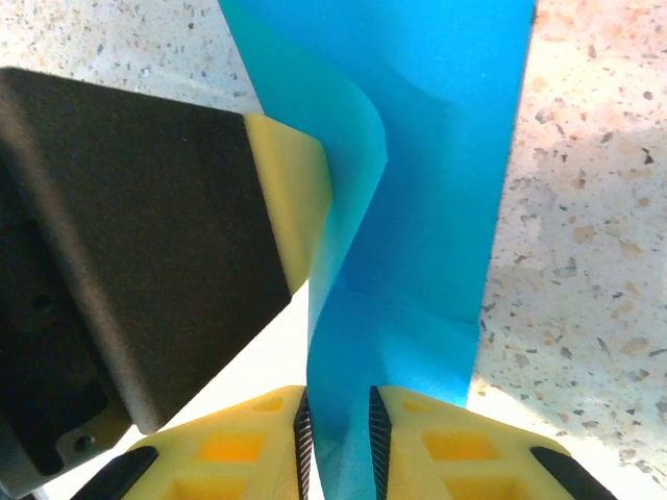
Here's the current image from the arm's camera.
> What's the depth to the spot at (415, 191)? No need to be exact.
~4in.
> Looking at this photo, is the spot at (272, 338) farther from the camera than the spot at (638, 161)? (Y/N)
Y.
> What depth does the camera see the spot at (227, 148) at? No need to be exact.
~3in.
